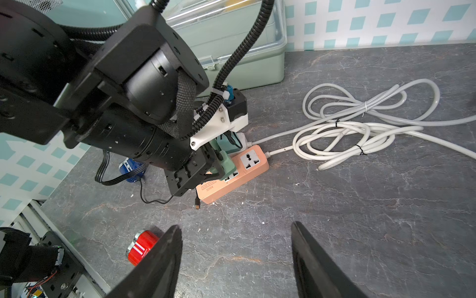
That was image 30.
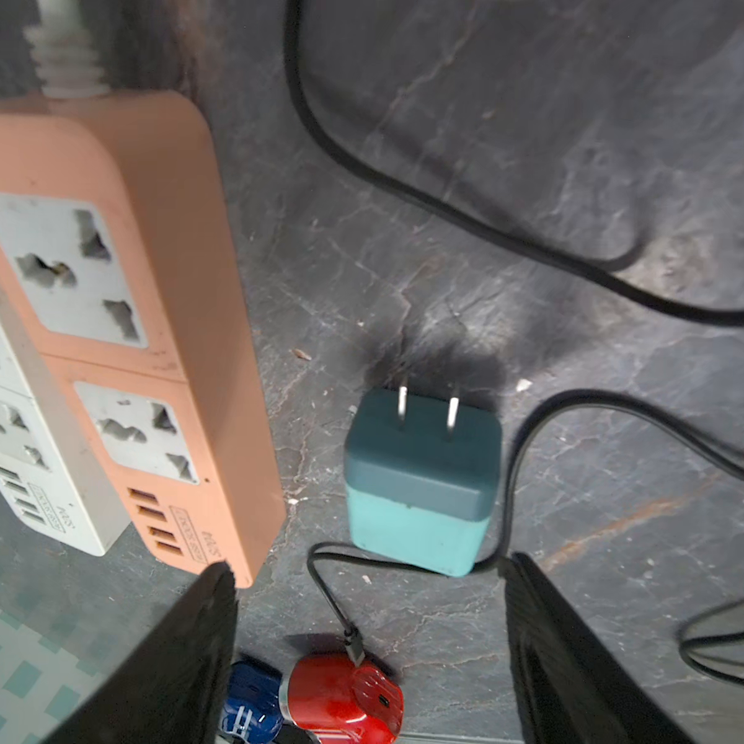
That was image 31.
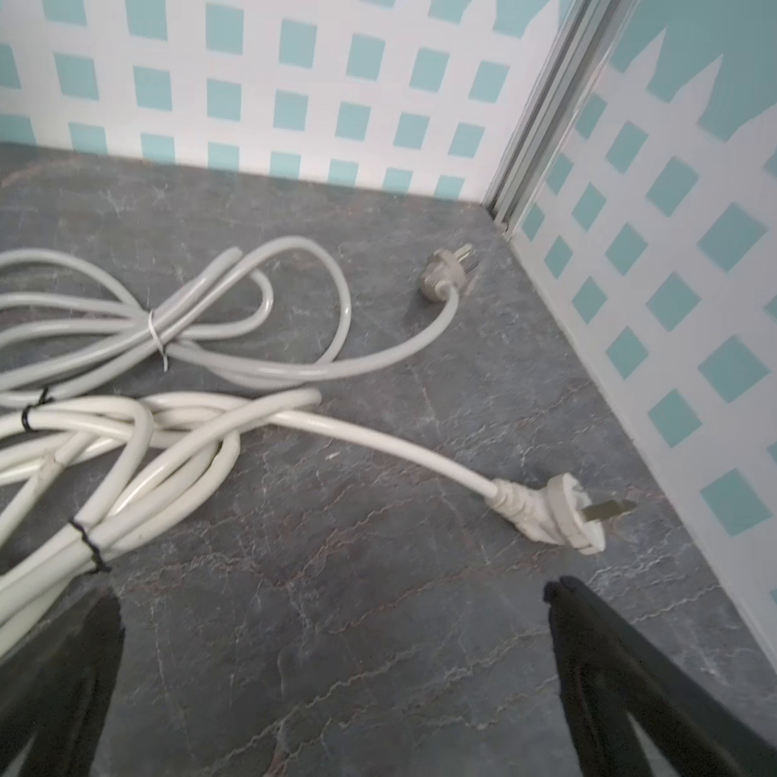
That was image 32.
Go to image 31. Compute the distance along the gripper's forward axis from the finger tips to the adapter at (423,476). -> Close to 2.0 centimeters.
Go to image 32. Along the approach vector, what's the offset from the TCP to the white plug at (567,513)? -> The white plug at (567,513): 9.2 centimeters.
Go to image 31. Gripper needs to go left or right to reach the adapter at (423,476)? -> Easy: right.
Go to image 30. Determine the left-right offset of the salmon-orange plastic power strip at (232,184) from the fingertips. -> Should be 0.5 centimeters left.
